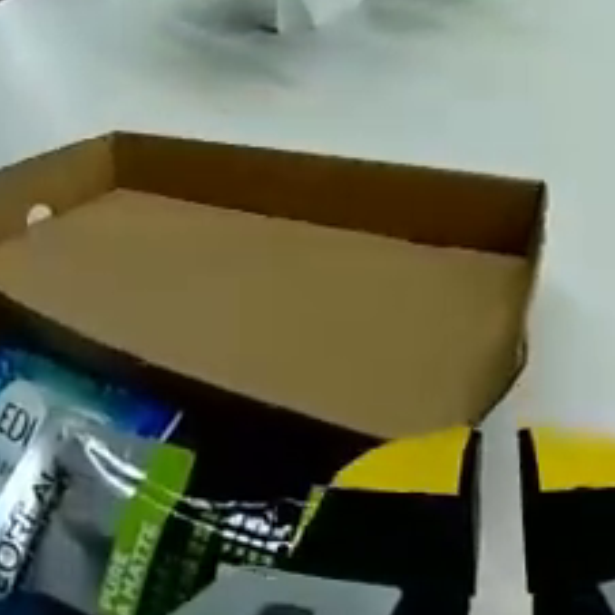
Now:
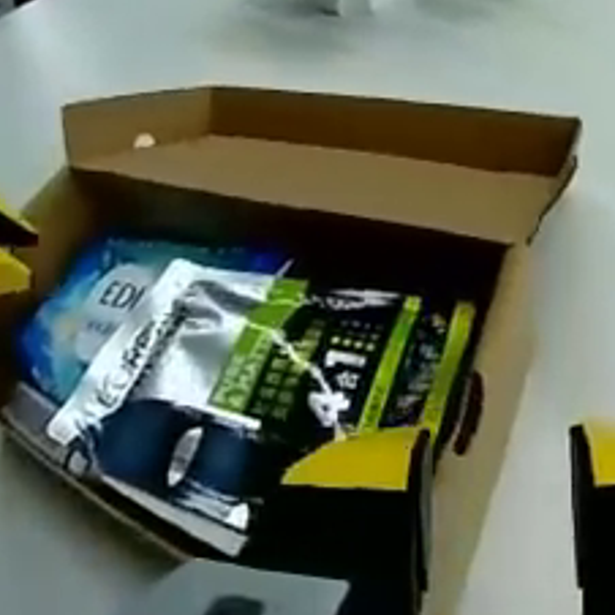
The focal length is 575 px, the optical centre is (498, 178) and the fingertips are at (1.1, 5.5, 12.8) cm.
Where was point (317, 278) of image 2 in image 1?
[203, 449]
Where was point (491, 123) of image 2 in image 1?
[441, 187]
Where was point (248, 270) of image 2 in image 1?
[132, 426]
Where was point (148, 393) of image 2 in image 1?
[34, 583]
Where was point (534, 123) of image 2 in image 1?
[493, 187]
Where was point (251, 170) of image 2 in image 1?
[160, 244]
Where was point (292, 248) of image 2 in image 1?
[178, 401]
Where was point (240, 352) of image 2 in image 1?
[125, 541]
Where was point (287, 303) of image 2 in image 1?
[175, 474]
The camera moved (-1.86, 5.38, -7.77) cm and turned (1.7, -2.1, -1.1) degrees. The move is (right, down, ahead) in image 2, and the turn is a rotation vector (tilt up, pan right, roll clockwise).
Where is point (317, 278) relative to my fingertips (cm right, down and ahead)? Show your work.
Match in image 1: (203, 449)
Lens distortion: too large to triangulate
Depth ≈ 24.8 cm
Right of the camera ≈ -8.2 cm
Down from the camera ≈ 4.6 cm
Offset = (right, down, depth) - fingertips = (-8.2, 4.6, 24.8) - (1.1, 5.5, 12.8) = (-9.3, -0.9, 12.0) cm
Between the fingers? no
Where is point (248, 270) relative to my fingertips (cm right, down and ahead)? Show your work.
Match in image 1: (132, 426)
Lens distortion: too large to triangulate
Depth ≈ 25.5 cm
Right of the camera ≈ -11.9 cm
Down from the camera ≈ 4.5 cm
Offset = (right, down, depth) - fingertips = (-11.9, 4.5, 25.5) - (1.1, 5.5, 12.8) = (-13.0, -1.0, 12.7) cm
Between the fingers? no
